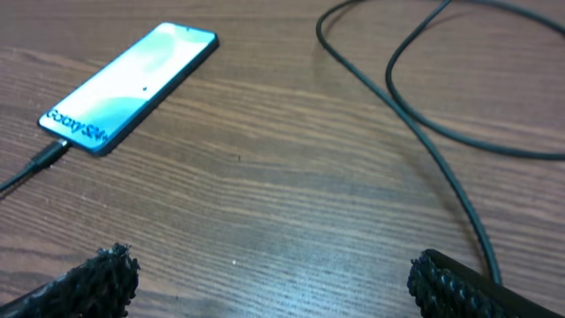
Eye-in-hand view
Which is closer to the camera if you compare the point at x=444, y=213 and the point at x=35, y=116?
The point at x=444, y=213 is in front.
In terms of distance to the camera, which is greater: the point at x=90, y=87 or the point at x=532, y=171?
The point at x=90, y=87 is farther.
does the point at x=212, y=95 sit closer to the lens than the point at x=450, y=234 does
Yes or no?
No.
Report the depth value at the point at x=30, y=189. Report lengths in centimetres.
Its depth is about 19.6 cm.
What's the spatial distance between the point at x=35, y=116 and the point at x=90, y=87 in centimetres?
They're about 5.0 cm apart.
